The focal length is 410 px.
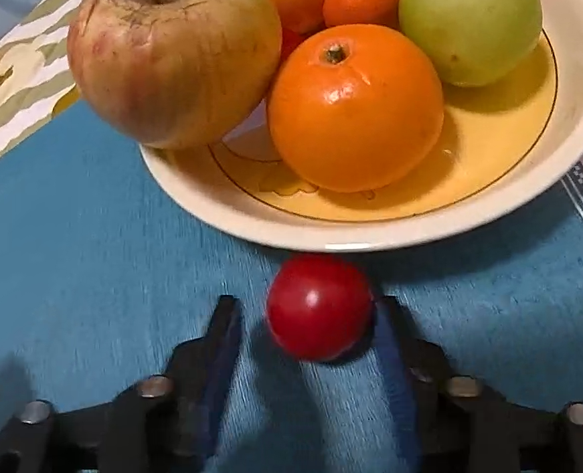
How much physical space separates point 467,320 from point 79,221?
18.8 centimetres

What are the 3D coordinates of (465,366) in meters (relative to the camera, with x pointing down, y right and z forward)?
(0.040, 0.052, 0.113)

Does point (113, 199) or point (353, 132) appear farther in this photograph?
point (113, 199)

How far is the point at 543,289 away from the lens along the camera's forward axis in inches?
4.43

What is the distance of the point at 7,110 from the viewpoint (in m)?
0.71

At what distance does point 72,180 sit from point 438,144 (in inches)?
7.77

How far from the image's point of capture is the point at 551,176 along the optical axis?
9.1 centimetres

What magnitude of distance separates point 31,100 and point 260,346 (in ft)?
2.69

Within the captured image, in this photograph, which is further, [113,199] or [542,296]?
[113,199]

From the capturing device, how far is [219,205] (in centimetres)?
12.3

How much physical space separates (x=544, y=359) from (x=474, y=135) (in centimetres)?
8.2

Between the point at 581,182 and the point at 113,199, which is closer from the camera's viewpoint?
the point at 581,182

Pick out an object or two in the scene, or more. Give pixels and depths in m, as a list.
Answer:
- cream bowl [582, 123]: 0.094 m
- big apple [174, 49]: 0.098 m
- small red fruit [319, 308]: 0.110 m

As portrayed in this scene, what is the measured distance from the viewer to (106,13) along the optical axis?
0.10 m

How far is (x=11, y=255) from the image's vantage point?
0.693 ft

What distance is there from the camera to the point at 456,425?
0.223 feet

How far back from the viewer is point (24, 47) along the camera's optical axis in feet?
2.65

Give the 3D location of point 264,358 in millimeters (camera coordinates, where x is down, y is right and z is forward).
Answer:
(42, -9, 136)
